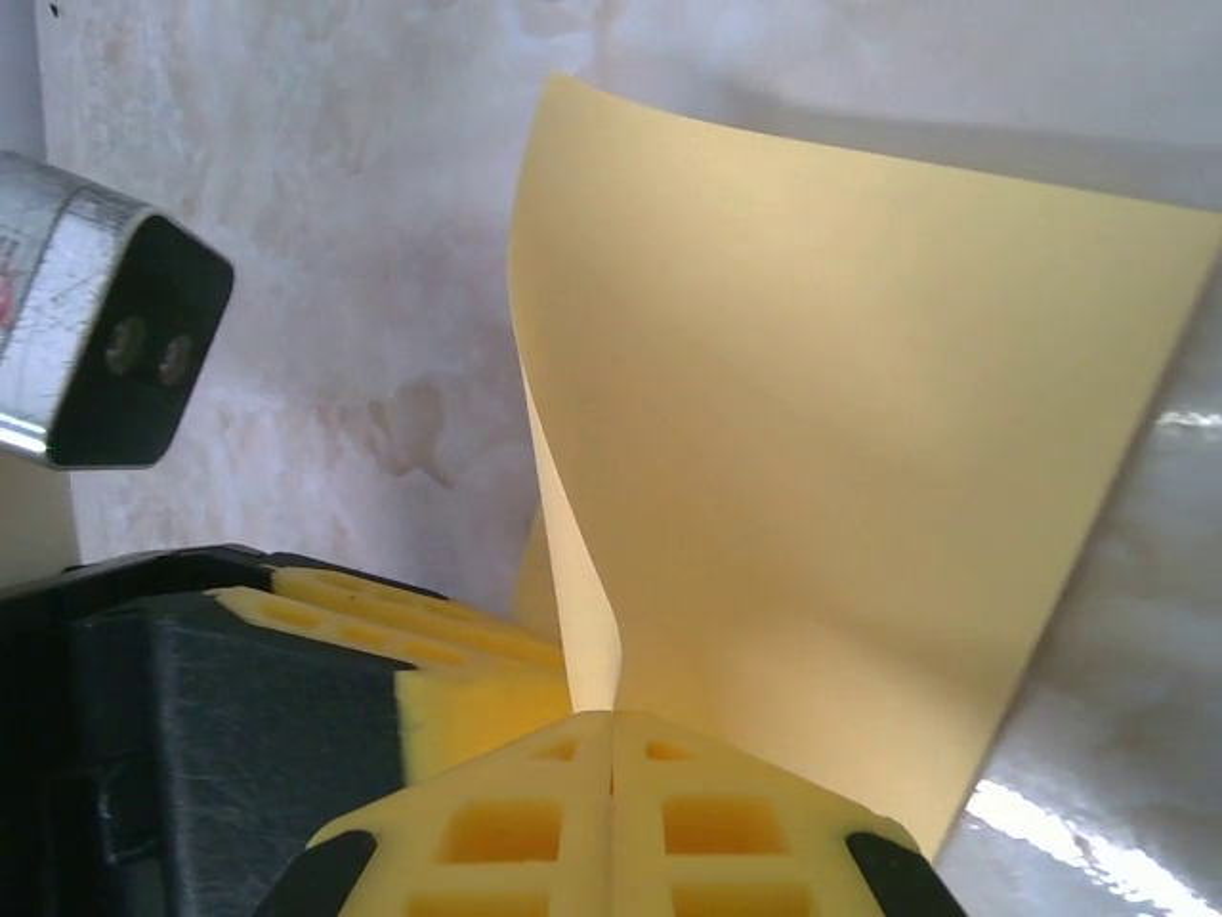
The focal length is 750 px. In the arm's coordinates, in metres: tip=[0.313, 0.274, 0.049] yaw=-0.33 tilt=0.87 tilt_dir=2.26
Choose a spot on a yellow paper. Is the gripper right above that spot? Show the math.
Yellow paper: pixel (842, 383)
Spot straight below the gripper: (781, 680)
Offset right in the image ≈ 0.012 m
Offset up in the image ≈ 0.046 m
Image right, in the arm's axes = (cos(yaw), sin(yaw)) = (cos(-0.33), sin(-0.33)) = (0.946, -0.324)
Image up, in the arm's axes = (-sin(yaw), cos(yaw)) = (0.324, 0.946)
Move = offset right · image right + offset up · image up = 0.012 · (0.946, -0.324) + 0.046 · (0.324, 0.946) = (0.026, 0.040) m
Goal = tip + move = (0.313, 0.274) + (0.026, 0.040) = (0.339, 0.314) m
Length of the move = √(0.026² + 0.040²) = 0.048 m
Lined up (within 0.02 m)? 0.048 ≥ 0.02, so no
